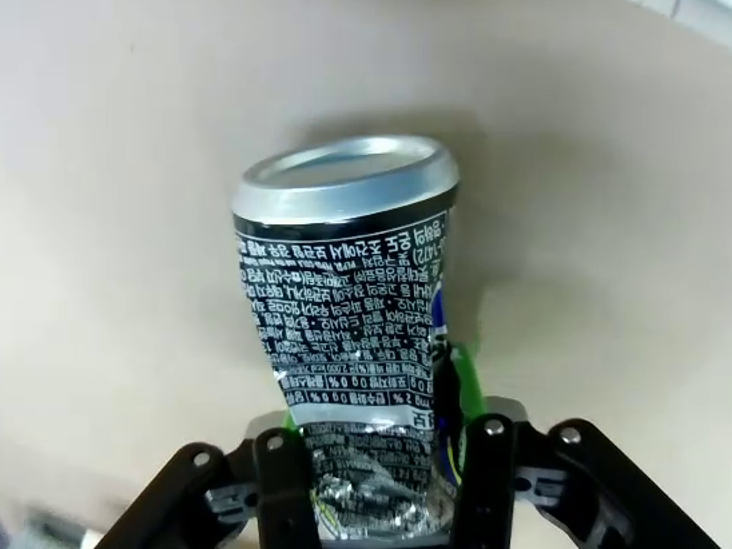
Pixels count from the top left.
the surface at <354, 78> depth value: 126 mm
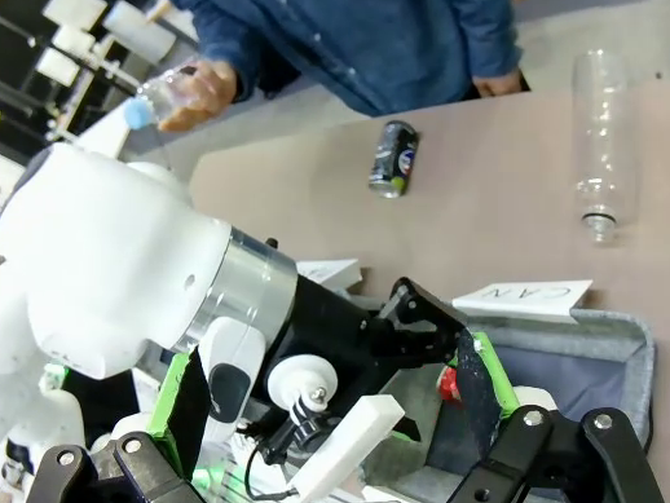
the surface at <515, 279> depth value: 544 mm
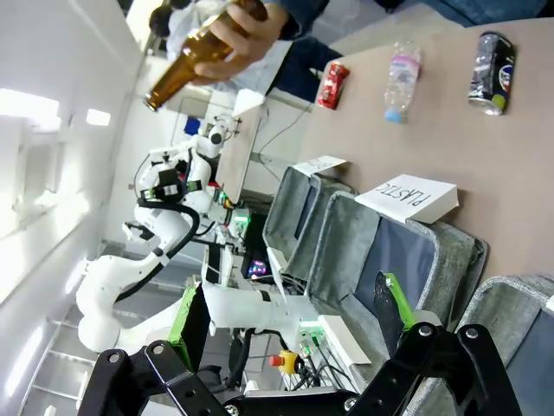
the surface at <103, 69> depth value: 3543 mm
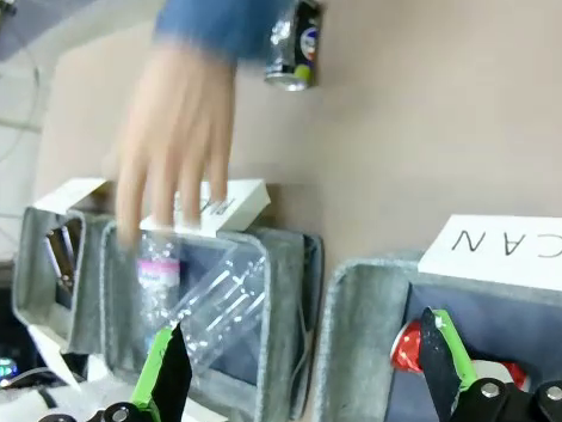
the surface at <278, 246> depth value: 412 mm
